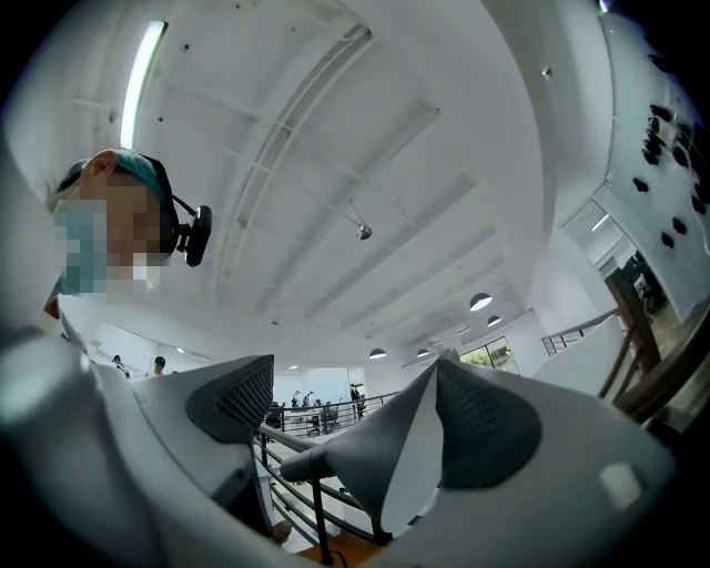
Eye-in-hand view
- Need depth of pixel [466, 222] from the camera. Roughly is fine.
- Pixel [466, 222] sits about 11 feet away.
- How far back from the lens is pixel [459, 154]? Roughly is fine.
- Roughly 7 feet from the viewpoint.
- At what distance from the camera does pixel [261, 178] appear? Roughly is fine.
- Approximately 7 feet.
- What is the true 3D distance from pixel [389, 211] to pixel [318, 327]? Roughly is fine.
- 15 feet
- Can you tell if pixel [318, 327] is closer to the camera than pixel [389, 211]? Yes or no?
- No.
- distance from pixel [459, 154] to pixel [261, 178]? Roughly is fine.
- Somewhere around 11 feet.
- Which object, pixel [221, 280] or pixel [404, 165], has more distance to the camera?
- The more distant is pixel [221, 280].
- how far away is pixel [221, 280] from pixel [404, 165]
Roughly is fine.
- roughly 14 feet
